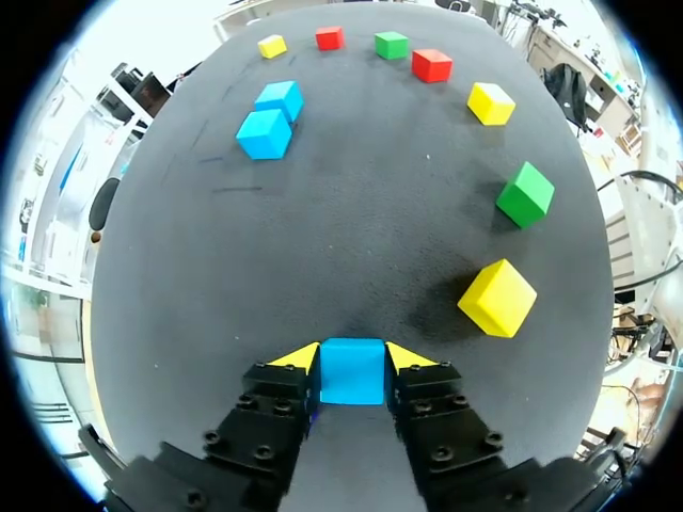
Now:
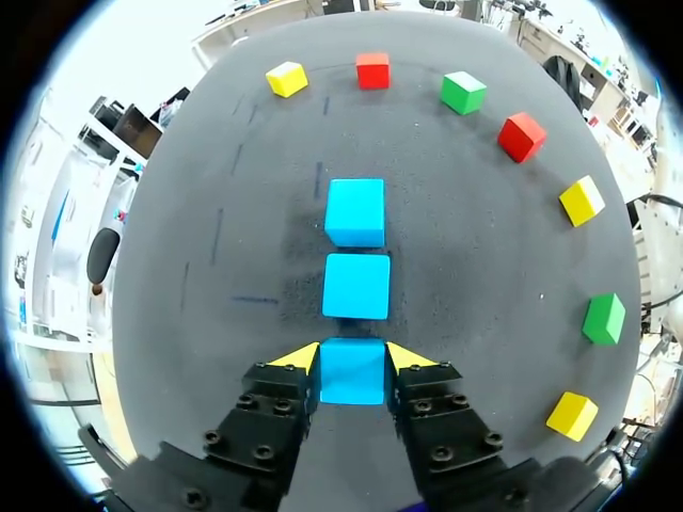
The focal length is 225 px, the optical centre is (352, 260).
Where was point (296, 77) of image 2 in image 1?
[277, 44]
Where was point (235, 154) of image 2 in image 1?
[225, 91]
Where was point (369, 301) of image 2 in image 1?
[263, 130]
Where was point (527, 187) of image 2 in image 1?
[432, 96]
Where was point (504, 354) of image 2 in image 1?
[383, 195]
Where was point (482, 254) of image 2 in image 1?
[369, 126]
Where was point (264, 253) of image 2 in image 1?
[224, 137]
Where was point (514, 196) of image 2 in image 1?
[414, 100]
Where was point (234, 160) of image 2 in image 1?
[224, 95]
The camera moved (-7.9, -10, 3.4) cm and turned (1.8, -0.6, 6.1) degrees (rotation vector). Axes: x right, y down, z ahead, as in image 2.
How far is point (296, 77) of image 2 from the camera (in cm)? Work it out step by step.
Match in image 1: (277, 44)
Lens distortion: too large to triangulate
Estimated depth ≈ 17.1 cm
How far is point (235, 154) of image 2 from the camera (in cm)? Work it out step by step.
Match in image 1: (225, 91)
Lens distortion: too large to triangulate
Estimated depth ≈ 17.6 cm
